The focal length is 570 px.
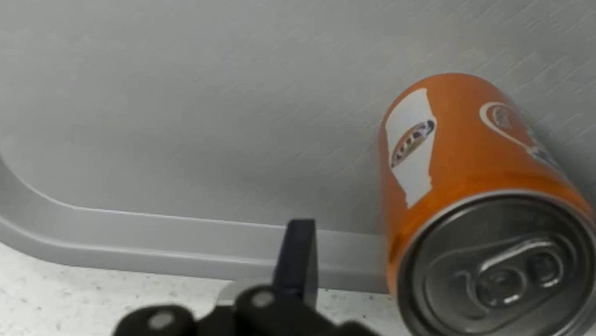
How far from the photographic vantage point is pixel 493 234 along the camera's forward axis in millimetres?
139

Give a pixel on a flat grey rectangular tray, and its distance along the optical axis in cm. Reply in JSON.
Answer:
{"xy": [169, 79], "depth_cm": 23.6}

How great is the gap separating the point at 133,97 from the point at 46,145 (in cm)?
4.4

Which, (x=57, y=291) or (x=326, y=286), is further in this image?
(x=57, y=291)

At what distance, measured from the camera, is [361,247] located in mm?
254

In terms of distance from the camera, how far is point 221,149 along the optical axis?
24.5 cm

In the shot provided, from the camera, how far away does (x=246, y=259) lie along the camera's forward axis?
0.252 meters

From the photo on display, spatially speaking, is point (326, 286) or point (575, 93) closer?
point (575, 93)

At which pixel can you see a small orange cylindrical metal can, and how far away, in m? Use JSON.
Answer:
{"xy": [464, 149], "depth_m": 0.156}

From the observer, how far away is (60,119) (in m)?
0.248

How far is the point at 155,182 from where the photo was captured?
0.837 ft

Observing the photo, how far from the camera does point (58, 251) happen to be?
256mm

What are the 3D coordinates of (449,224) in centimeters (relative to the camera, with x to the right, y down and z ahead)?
(3.7, 1.4, 13.8)

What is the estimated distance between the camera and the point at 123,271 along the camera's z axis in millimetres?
278

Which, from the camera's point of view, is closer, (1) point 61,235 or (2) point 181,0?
(2) point 181,0

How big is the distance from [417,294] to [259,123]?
0.383ft

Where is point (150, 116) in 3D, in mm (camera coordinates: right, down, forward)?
(-59, -21, 243)

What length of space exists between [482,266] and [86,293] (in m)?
0.208

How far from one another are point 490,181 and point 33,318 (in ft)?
0.801
